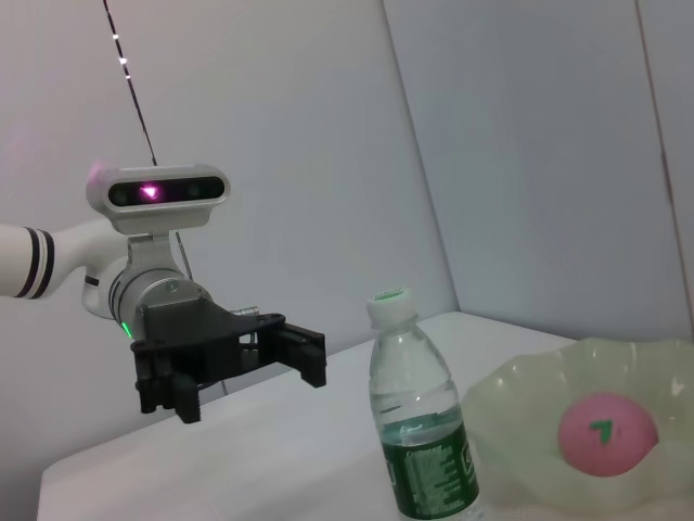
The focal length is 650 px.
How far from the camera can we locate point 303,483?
0.59 meters

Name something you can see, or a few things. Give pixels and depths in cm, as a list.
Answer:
- bottle (424, 444): 43.1 cm

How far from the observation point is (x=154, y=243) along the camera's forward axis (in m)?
0.48

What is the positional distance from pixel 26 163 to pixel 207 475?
0.42 meters

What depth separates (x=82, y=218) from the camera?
2.625 ft

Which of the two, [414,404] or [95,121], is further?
[95,121]

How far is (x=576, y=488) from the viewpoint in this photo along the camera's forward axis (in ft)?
1.39

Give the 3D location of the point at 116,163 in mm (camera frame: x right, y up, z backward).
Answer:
(-291, 121, -809)

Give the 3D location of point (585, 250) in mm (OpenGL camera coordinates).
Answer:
(255, 13, -732)

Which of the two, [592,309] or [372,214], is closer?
[592,309]

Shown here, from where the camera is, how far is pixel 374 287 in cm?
96.7

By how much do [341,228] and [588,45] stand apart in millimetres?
417

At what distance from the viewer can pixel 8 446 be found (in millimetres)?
790

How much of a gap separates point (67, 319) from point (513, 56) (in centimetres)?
60.6

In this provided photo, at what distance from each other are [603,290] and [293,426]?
37.3 centimetres

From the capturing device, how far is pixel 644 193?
0.64 m

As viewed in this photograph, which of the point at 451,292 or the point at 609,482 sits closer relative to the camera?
the point at 609,482

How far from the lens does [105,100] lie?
2.615 feet
